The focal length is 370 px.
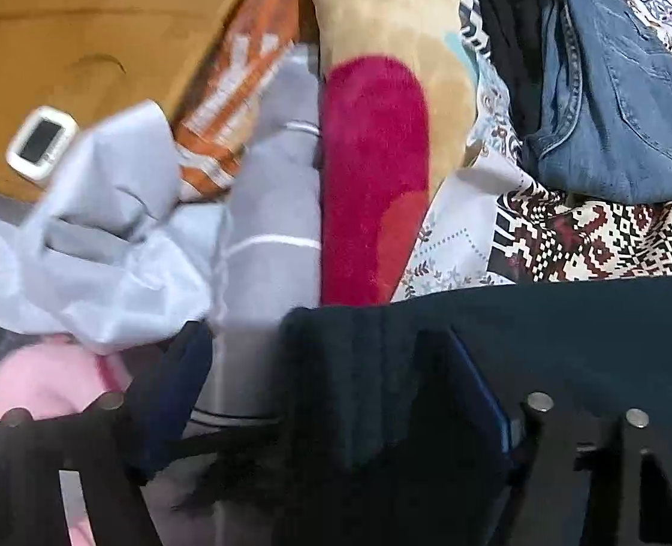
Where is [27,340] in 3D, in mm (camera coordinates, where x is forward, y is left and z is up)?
(205, 233, -60)

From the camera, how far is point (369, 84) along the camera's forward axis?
0.557 feet

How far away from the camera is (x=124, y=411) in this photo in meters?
0.071

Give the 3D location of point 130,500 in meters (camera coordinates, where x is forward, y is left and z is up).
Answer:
(0.050, 0.036, -0.043)

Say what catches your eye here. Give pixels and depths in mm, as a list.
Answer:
- cardboard sheet (95, 24): 187 mm
- cream-and-pink blanket (382, 84): 168 mm
- black garment (502, 13): 233 mm

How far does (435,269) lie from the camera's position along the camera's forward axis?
162 millimetres

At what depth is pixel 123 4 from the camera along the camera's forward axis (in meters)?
0.195

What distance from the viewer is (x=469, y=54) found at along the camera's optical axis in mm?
205

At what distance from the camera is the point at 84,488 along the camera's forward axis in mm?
49

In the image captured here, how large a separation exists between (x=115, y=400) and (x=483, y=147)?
0.574 ft

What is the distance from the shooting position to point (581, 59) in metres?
0.195

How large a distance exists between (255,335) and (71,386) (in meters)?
0.160

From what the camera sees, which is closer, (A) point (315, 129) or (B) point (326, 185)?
(B) point (326, 185)

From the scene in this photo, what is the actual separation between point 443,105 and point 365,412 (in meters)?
0.148

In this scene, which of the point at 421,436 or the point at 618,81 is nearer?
the point at 421,436

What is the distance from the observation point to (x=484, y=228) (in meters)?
0.172

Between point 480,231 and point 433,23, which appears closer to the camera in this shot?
point 480,231

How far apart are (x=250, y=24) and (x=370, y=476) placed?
318 millimetres
